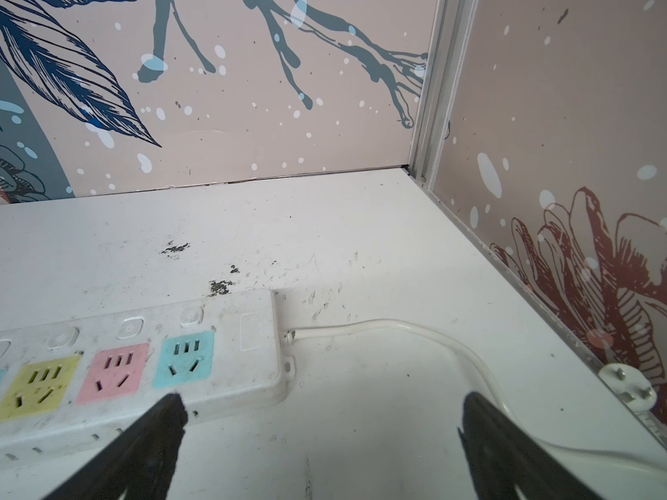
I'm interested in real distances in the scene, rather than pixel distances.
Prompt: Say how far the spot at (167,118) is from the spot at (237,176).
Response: 0.122 metres

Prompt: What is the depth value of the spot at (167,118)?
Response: 0.398 metres

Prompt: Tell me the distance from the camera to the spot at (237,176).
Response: 0.465 metres

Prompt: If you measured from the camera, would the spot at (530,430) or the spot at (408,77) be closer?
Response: the spot at (530,430)

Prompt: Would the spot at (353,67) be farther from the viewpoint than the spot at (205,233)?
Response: yes

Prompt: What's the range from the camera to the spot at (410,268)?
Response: 0.297 metres

